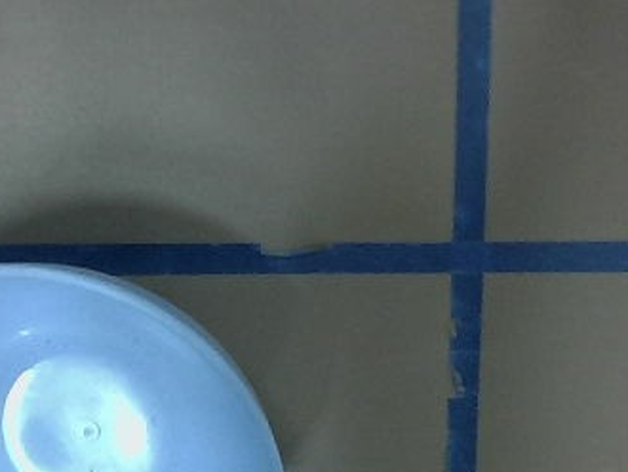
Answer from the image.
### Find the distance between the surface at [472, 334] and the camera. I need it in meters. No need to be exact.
0.27 m

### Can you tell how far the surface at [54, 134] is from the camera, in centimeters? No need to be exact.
27 cm

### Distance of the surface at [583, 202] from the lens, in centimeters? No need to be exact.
27 cm

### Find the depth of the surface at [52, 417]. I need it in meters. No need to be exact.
0.28 m

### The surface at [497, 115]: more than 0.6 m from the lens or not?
nope

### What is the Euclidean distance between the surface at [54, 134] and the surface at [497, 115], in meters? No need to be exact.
0.13 m

